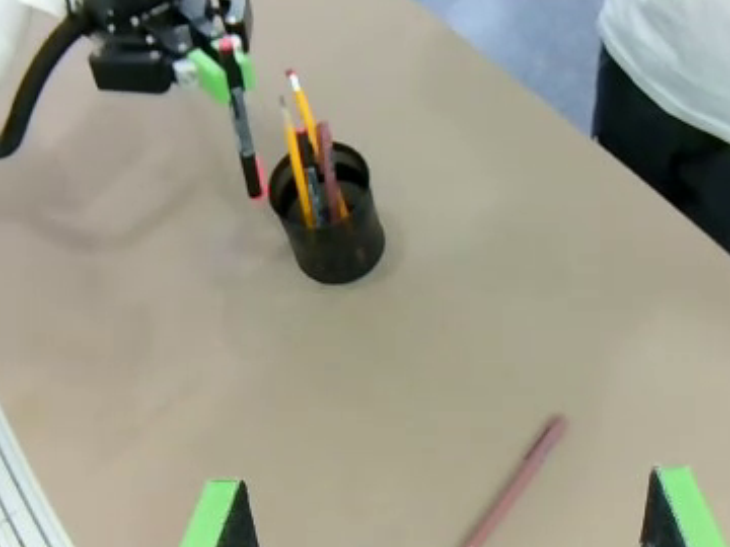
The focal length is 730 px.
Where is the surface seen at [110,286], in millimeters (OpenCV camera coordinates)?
(-244, 12, 678)

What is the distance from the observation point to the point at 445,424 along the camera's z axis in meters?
0.571

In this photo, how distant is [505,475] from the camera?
545 millimetres

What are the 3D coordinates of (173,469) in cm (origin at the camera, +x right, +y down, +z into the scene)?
(-16.1, 16.1, 58.6)

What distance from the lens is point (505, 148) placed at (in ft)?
2.241

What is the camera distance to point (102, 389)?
629 mm

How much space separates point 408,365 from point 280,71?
36.3 cm

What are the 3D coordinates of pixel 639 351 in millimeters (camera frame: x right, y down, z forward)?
(224, 64, 572)

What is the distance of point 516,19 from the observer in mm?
2055

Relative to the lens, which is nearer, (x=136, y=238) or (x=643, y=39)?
(x=136, y=238)

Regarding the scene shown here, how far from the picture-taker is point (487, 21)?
6.773 feet

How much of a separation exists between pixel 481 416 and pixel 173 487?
0.851ft

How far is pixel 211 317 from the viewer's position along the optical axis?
25.47 inches

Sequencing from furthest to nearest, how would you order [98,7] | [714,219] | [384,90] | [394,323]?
[714,219] > [384,90] > [394,323] > [98,7]

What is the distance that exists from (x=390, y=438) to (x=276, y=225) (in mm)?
229

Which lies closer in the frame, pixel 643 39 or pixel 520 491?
pixel 520 491

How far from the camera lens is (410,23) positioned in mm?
779

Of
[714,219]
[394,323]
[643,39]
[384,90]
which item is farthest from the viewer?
[714,219]

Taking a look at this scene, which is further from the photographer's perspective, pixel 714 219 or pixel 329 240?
pixel 714 219

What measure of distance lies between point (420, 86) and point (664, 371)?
373 millimetres

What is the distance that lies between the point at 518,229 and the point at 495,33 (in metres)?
1.563

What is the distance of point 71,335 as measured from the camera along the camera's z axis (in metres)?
0.660

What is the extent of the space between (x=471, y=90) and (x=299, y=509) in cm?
43.6
